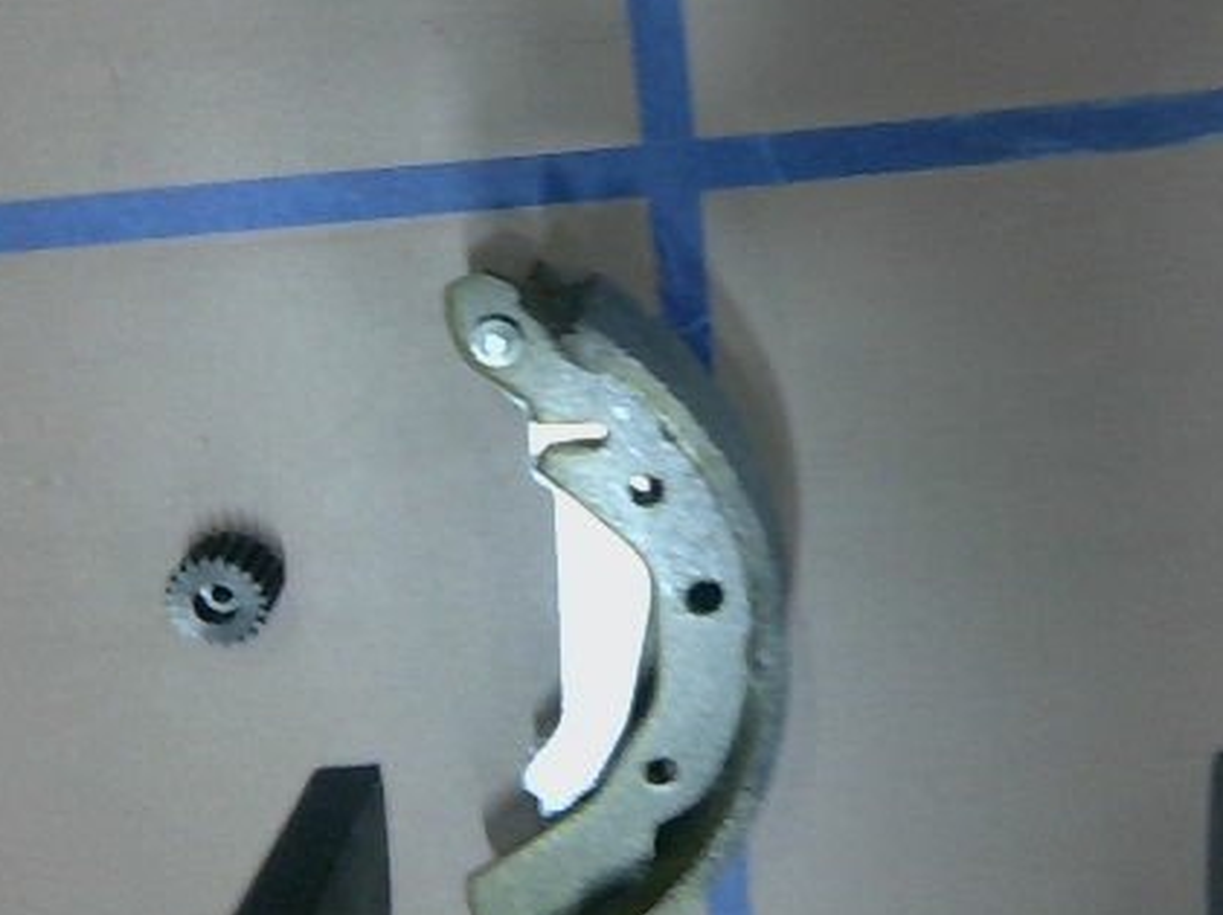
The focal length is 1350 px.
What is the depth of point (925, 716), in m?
0.294
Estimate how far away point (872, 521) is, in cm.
27.8
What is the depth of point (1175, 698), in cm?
29.2
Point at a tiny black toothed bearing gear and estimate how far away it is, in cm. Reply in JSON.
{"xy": [228, 576], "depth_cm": 27.2}
